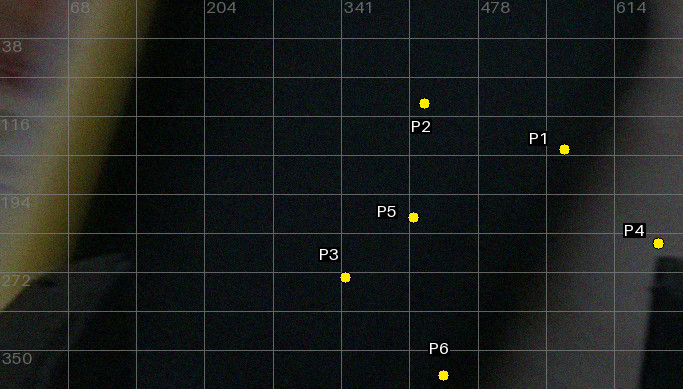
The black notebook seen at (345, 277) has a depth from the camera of 13 cm.
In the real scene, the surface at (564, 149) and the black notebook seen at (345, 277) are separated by 4 cm, point to point.
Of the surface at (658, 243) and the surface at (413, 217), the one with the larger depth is the surface at (658, 243).
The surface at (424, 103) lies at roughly 14 cm from the camera.
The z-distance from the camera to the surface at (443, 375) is 12 cm.
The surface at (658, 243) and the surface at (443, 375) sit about 6 cm from each other.
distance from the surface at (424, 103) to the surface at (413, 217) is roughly 2 cm
